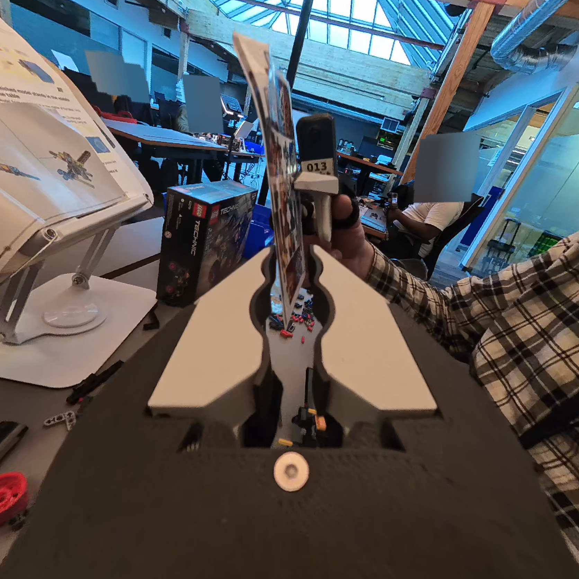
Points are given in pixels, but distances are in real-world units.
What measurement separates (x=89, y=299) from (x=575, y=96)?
4.880m

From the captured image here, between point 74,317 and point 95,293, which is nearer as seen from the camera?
point 74,317

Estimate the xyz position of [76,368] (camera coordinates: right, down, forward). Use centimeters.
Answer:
(-25.7, 9.4, 34.5)

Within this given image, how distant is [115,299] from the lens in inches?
18.51

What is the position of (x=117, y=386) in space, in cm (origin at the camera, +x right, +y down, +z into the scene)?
(-4.2, 2.3, 7.0)

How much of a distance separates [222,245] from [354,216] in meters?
0.313

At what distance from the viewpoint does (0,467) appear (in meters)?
0.252

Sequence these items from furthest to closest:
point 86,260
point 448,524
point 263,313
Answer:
1. point 86,260
2. point 263,313
3. point 448,524

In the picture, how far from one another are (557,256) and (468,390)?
1.465 ft

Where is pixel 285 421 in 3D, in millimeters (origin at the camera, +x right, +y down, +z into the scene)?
(-5, 168, 366)

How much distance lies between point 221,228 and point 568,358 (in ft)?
1.629

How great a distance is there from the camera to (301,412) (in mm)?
348

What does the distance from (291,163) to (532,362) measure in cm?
36.5

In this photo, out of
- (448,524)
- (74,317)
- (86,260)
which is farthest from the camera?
(86,260)

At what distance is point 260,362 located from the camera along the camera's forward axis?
0.075 metres

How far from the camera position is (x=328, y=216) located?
24.7cm

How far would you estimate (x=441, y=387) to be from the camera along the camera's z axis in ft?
0.223

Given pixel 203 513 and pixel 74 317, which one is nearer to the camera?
pixel 203 513

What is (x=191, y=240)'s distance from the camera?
44.2cm

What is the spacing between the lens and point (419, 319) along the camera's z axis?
1.387 ft

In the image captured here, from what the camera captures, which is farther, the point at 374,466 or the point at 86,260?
the point at 86,260

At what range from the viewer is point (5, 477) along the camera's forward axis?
23.3cm
